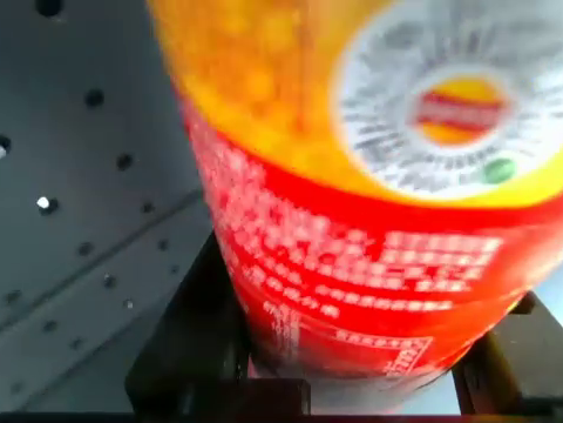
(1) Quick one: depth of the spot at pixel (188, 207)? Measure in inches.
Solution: About 6.4 inches from the camera.
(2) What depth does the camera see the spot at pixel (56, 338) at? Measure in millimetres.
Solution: That's 154 millimetres.
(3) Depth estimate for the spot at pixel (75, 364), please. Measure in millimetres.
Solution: 173 millimetres.
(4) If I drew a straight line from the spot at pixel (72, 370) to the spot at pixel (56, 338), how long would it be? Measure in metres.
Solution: The distance is about 0.027 metres.
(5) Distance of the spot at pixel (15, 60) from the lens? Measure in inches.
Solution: The depth is 3.4 inches.
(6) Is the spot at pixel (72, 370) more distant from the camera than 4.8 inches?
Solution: yep
